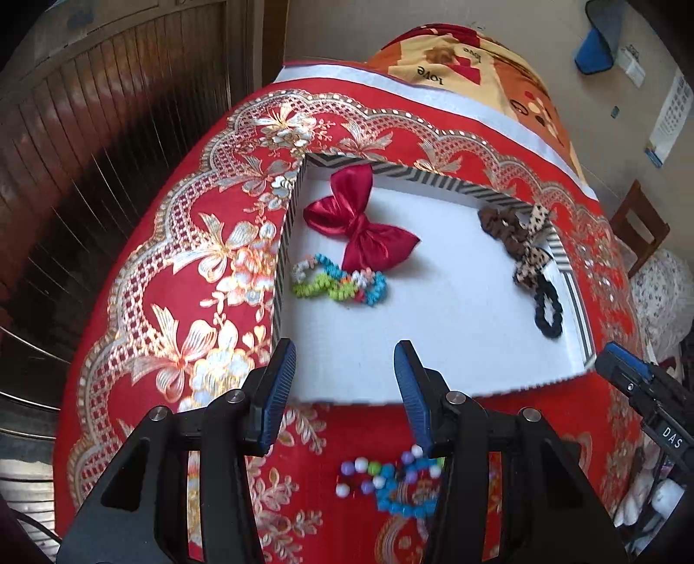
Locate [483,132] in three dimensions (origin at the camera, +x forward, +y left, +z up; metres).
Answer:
(0.343, -0.228, 0.247)

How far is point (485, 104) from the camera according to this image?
1.135 ft

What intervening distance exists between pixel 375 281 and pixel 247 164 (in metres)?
0.21

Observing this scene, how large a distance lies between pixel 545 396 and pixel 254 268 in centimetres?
31.3

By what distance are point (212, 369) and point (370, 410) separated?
0.12 meters

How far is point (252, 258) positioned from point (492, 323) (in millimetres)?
230

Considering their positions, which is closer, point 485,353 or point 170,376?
point 170,376

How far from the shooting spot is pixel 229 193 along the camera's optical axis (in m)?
0.25

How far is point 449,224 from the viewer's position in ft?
0.92

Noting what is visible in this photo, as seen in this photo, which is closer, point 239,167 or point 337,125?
point 239,167

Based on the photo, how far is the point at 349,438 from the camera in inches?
6.59

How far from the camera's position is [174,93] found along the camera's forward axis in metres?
0.30

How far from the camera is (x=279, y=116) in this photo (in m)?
0.32

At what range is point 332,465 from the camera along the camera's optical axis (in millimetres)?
157

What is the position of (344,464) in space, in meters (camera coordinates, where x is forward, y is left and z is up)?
(0.153, -0.001, -0.123)

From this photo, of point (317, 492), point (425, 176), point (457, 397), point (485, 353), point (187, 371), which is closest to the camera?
point (457, 397)

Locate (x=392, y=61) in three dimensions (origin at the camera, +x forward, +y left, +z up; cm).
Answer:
(37.5, -9.3, 42.8)

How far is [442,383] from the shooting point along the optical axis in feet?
0.29

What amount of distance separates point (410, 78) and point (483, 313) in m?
0.41

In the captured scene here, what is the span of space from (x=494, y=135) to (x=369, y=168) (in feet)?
0.97

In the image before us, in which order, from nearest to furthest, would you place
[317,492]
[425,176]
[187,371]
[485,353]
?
[317,492], [187,371], [485,353], [425,176]

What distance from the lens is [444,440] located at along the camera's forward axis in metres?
0.07
